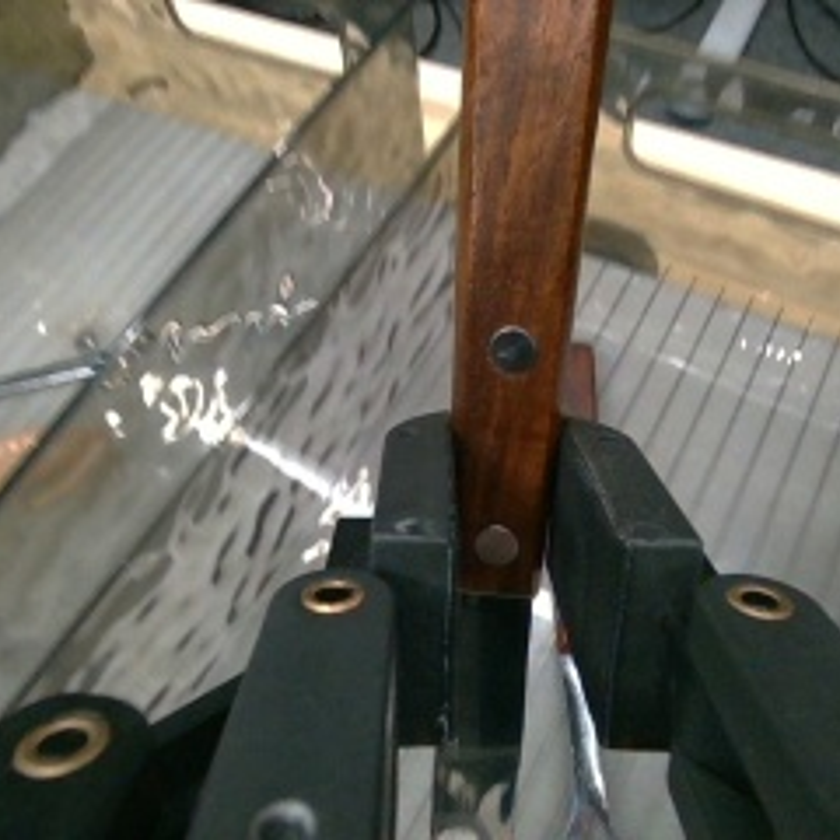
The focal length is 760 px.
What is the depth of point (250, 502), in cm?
19.1
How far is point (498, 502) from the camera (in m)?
0.090
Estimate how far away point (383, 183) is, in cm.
26.7
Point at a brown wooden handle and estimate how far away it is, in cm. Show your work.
Pixel: (537, 40)
Endpoints: (457, 285), (571, 300)
Apparent span = sqrt((571 - 457)^2 + (300 - 285)^2) = 115 px
Actual span ≈ 1.2 cm
Distance = focal length * actual span / apparent span = 760 * 1.2 / 115 = 7.9 cm
